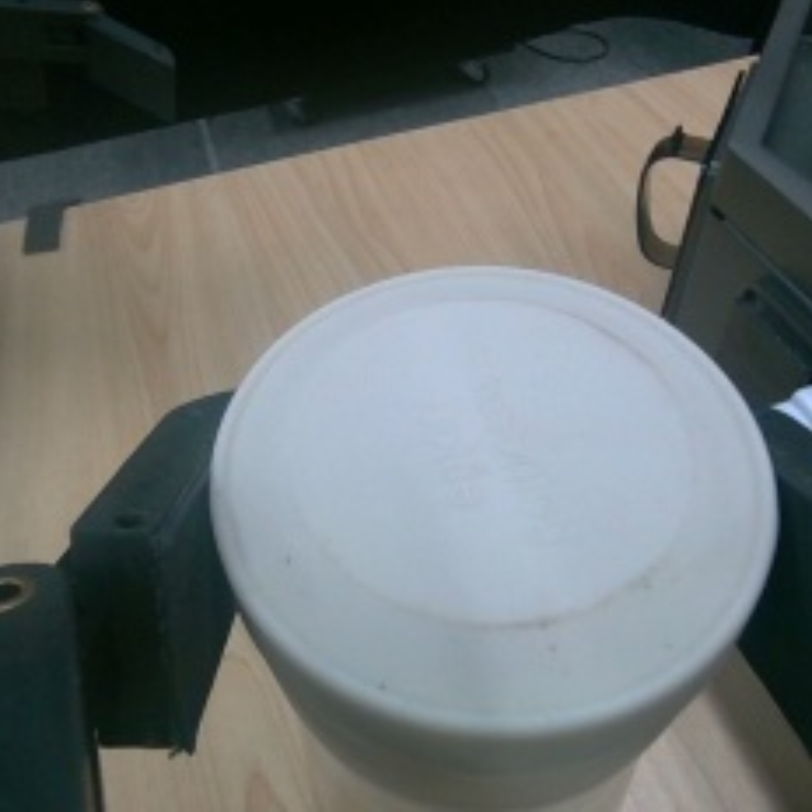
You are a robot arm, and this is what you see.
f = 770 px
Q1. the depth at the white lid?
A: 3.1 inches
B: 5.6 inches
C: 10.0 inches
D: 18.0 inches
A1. A

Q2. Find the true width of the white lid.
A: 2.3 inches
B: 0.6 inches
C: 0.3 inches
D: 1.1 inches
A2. A

